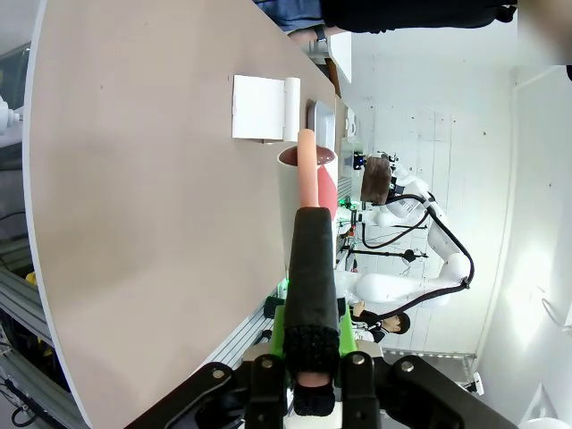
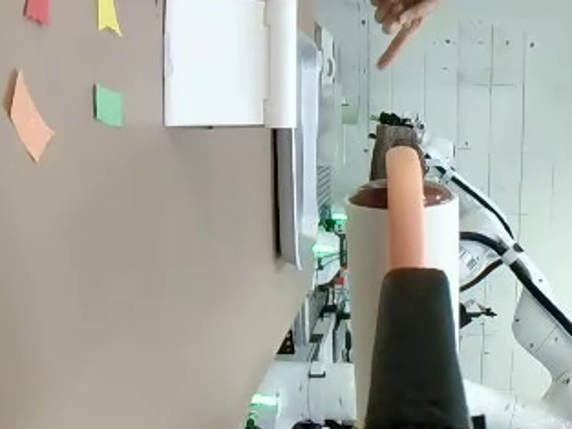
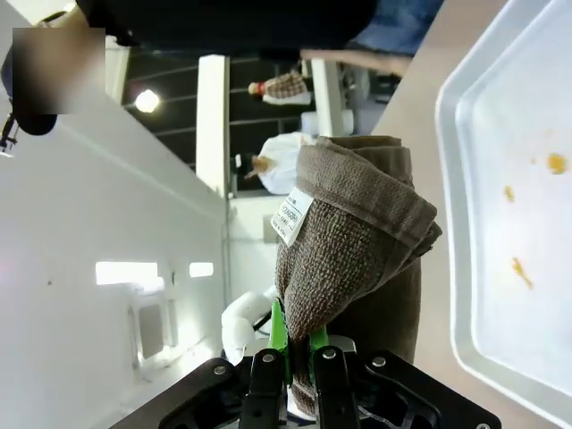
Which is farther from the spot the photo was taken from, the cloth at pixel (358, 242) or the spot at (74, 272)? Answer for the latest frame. spot at (74, 272)
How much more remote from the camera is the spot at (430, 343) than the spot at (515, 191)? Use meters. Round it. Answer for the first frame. 0.8
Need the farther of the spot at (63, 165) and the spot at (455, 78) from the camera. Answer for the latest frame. spot at (63, 165)
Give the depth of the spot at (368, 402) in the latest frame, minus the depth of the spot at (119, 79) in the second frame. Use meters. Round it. -0.3
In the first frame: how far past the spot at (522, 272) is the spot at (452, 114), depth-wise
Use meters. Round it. 0.7
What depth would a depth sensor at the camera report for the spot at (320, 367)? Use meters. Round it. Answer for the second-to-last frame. 1.2
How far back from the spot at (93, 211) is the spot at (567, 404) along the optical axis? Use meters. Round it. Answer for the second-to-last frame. 0.7
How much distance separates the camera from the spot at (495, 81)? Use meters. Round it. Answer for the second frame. 3.8
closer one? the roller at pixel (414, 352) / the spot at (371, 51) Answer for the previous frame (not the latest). roller at pixel (414, 352)
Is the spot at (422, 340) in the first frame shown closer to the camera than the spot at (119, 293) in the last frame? no
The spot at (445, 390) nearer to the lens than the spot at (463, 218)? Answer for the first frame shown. yes
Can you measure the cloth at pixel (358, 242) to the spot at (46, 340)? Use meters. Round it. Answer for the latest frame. 2.2
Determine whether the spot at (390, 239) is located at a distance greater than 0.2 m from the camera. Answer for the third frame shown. no
